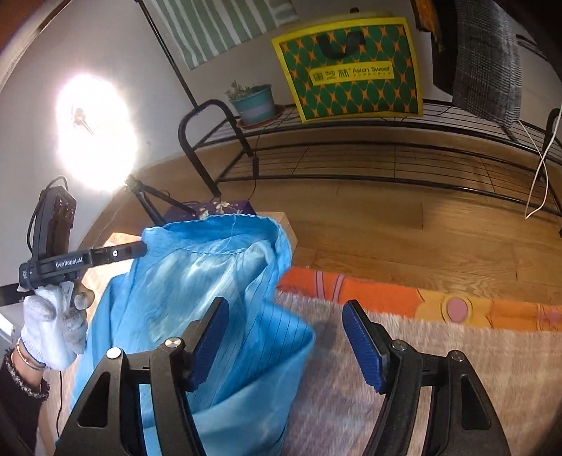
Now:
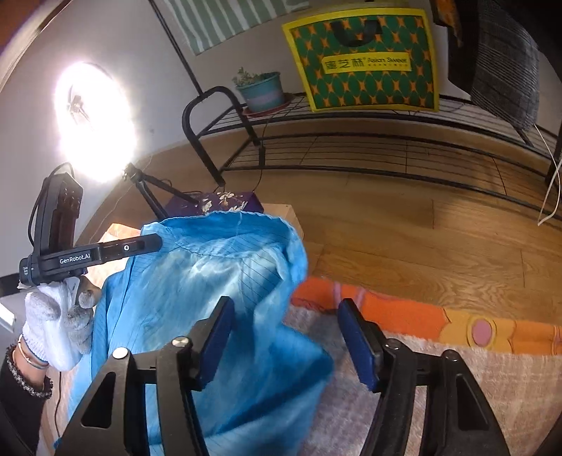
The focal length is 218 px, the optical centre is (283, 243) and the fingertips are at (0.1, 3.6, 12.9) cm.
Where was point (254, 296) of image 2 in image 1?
[246, 281]
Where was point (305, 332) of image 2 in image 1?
[291, 309]
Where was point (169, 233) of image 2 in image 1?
[170, 236]
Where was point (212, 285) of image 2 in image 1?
[211, 278]
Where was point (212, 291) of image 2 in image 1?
[211, 283]
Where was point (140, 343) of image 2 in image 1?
[144, 335]
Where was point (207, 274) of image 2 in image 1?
[206, 268]
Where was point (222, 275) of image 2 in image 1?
[219, 269]
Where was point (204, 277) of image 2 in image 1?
[204, 271]
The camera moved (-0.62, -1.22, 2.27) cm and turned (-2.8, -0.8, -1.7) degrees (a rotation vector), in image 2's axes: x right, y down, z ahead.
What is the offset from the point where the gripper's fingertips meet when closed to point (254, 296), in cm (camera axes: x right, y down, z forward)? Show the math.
Match in image 1: (246, 281)
Lens distortion: small
With the camera's turn undone = (246, 281) rotated by (2.8, 0.8, 1.7) degrees = (248, 269)
Parallax in y = 269 - 296 = -27 px
Pixels from centre = 269 - 243 = 26 px
Depth = (focal length * move down - pixels from centre * move ahead) / parallax = (218 * (-1.22) - 26 * 2.27) / (-27) = (-265.96 - 59.02) / (-27) = -324.98 / (-27) = 12.0 cm
Right of the camera = (x - centre x) * depth / focal length = (254 - 283) * 12.0 / 218 = -1.6 cm
Down from the camera = (y - centre y) * depth / focal length = (296 - 243) * 12.0 / 218 = 2.9 cm
Offset = (right, down, depth) - fingertips = (-1.6, 2.9, 12.0) - (0.1, 3.6, 12.9) = (-1.7, -0.7, -0.9) cm
Between the fingers? yes
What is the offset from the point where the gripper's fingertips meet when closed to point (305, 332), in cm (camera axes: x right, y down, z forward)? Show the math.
Match in image 1: (291, 309)
Lens distortion: too large to triangulate
Estimated depth: about 12.2 cm
Right of the camera: about 1.3 cm
Down from the camera: about 5.3 cm
Offset = (right, down, depth) - fingertips = (1.3, 5.3, 12.2) - (0.1, 3.6, 12.9) = (1.2, 1.7, -0.7) cm
Between the fingers? maybe
